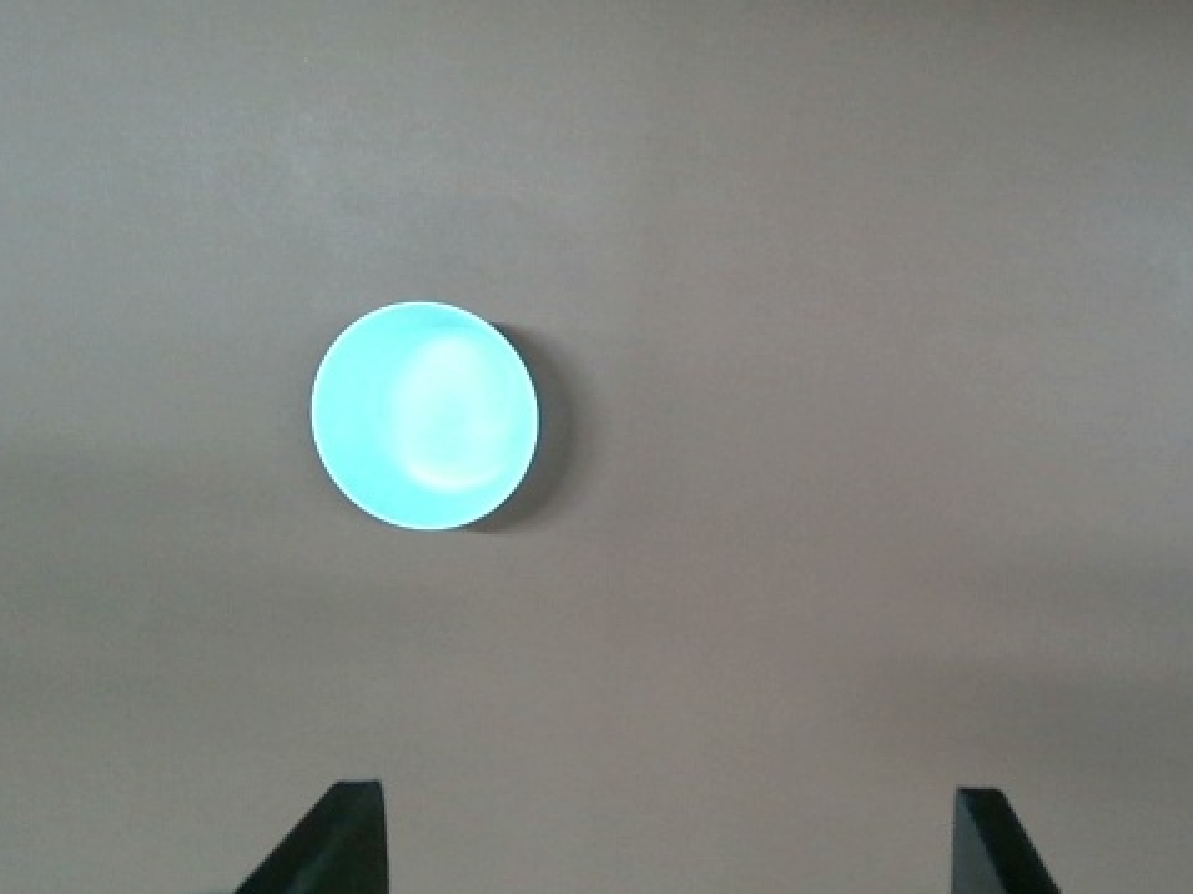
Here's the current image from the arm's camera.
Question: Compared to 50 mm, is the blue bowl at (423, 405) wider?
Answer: Yes

